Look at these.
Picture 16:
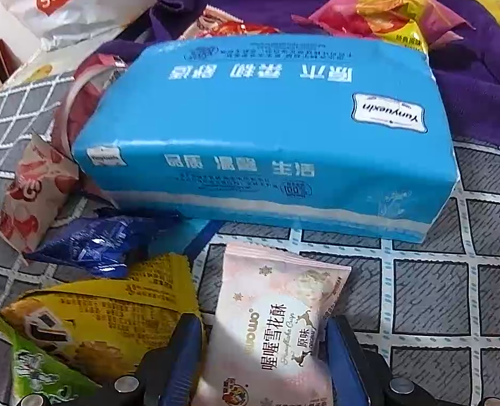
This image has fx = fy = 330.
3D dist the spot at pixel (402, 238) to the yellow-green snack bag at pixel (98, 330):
5.0 inches
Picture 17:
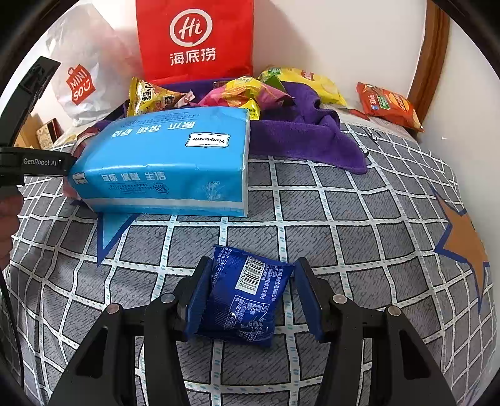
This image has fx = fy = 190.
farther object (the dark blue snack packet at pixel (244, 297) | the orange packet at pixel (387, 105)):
the orange packet
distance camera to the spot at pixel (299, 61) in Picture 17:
13.6 inches
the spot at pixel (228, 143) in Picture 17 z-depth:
4.5 inches
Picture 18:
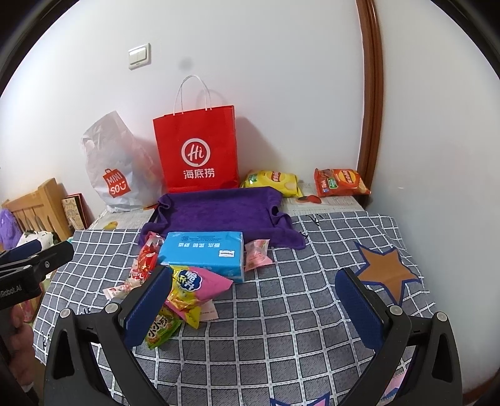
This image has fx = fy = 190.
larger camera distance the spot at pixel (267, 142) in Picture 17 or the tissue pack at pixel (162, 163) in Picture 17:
the spot at pixel (267, 142) in Picture 17
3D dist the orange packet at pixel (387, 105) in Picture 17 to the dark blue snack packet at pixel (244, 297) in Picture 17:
19.0 inches
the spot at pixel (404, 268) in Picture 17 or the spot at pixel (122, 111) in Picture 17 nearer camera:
the spot at pixel (404, 268) in Picture 17
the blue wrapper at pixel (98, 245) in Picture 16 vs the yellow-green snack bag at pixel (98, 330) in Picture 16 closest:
the yellow-green snack bag
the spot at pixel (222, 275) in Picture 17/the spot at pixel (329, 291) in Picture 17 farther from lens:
the spot at pixel (222, 275) in Picture 17
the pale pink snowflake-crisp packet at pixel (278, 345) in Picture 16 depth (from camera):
3.9 inches
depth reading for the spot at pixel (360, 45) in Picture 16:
5.2 inches
